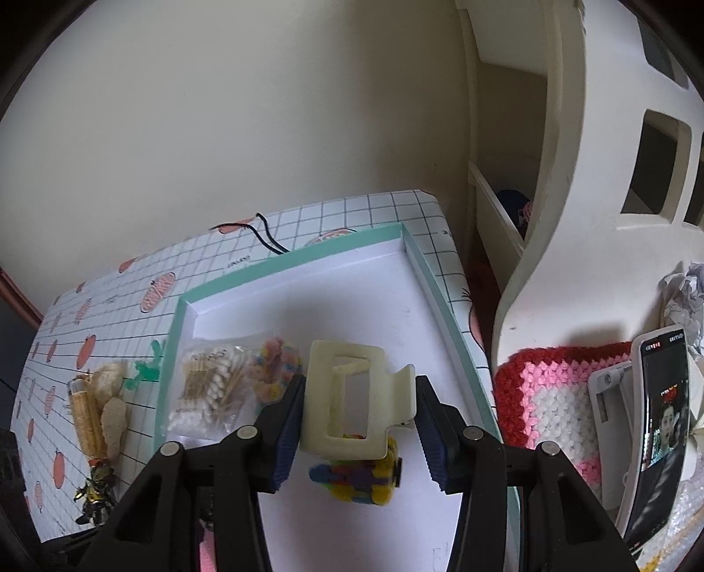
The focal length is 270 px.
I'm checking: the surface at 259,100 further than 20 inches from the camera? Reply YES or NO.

NO

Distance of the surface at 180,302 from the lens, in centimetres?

The surface at 180,302 sits about 22.8 centimetres away.

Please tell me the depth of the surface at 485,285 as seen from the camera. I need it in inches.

The depth is 15.9 inches.

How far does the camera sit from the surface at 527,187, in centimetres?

I'd say 32.6 centimetres.

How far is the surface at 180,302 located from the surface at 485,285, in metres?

Close to 0.424 metres.

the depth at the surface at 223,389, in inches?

About 6.4 inches.

